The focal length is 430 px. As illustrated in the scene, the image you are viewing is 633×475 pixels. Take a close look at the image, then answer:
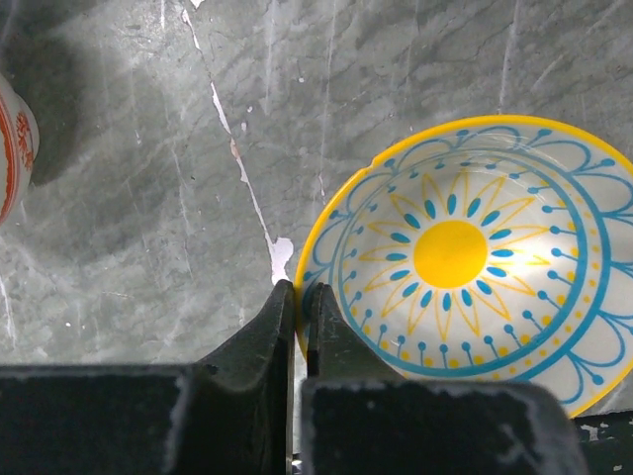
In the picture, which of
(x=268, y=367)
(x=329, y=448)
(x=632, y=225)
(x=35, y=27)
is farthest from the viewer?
(x=35, y=27)

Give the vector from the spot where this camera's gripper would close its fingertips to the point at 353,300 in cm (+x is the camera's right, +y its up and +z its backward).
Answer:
(1.7, -0.7, -2.0)

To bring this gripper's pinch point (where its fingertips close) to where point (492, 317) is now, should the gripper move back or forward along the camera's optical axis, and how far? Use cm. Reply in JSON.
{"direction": "forward", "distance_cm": 2.0}

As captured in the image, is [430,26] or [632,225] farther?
[430,26]

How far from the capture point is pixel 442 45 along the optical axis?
7.14 inches

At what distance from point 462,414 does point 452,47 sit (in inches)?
7.21

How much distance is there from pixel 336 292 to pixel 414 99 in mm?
95

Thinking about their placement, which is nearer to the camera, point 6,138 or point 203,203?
point 6,138

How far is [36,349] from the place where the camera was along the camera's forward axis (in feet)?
0.934

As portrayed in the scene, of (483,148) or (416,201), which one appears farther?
(416,201)

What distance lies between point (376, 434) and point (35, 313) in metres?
0.308

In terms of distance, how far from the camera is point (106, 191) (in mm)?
237

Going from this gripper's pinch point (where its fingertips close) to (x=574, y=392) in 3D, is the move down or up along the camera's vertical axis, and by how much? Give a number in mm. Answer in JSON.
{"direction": "down", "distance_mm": 36}

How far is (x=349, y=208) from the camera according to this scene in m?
0.144

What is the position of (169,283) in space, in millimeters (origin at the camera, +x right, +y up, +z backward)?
(-84, -26, -247)

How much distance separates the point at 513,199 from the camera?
0.514 feet

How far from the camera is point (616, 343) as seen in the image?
0.143 meters

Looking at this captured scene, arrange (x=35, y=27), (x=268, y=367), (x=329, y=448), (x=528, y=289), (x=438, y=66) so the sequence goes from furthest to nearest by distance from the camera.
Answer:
(x=35, y=27)
(x=438, y=66)
(x=528, y=289)
(x=268, y=367)
(x=329, y=448)

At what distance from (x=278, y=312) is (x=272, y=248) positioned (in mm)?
118

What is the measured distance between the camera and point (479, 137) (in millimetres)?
130

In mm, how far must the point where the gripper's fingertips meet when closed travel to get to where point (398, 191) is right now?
49

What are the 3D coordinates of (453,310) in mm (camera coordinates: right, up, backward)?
(56, -30, -174)

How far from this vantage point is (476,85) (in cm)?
18.3

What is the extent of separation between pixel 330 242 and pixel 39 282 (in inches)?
8.52

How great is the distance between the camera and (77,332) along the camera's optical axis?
0.272m

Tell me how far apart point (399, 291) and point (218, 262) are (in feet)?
0.352

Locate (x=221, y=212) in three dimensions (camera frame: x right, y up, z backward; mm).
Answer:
(-50, 13, -227)
